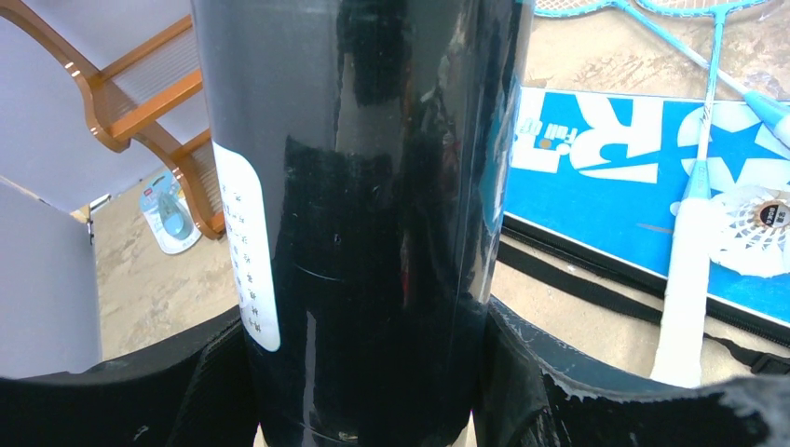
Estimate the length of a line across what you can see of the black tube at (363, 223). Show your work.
Actual size ≈ 5.7 cm
Edge pixels: (227, 223), (500, 223)
Apparent size = 500 - 227 = 273 px
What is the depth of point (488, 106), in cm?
7.0
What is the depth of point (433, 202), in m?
0.071
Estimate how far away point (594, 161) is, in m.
0.396
